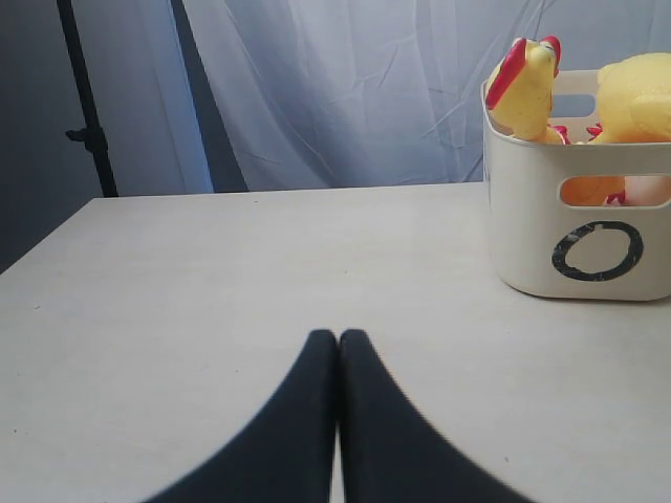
<question>Estimate the distance from the camera to the point at (649, 154). No need to be exact.</question>
<answer>~14 inches.</answer>
<question>How far is the point at (251, 433) from me, looking through this camera? No need to be exact.</question>
<answer>~3 inches.</answer>
<question>Please tell me the depth of the point at (53, 460) as seen from the camera. No need to be exact.</question>
<answer>~14 inches.</answer>
<question>When you look at this photo, can you tell me which of the two, the point at (574, 449) or the point at (623, 248), is positioned farther away from the camera that took it?</question>
<answer>The point at (623, 248).</answer>
